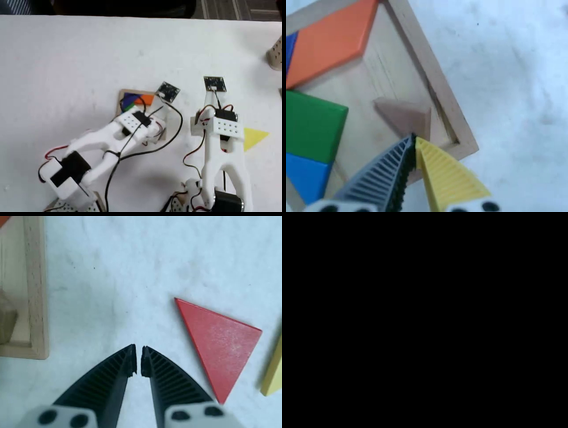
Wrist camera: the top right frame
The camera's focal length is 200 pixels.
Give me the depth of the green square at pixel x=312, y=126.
119 millimetres
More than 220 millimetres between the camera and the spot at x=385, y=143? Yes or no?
no
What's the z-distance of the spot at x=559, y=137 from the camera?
135 millimetres
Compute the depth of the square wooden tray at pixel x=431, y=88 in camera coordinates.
126 millimetres
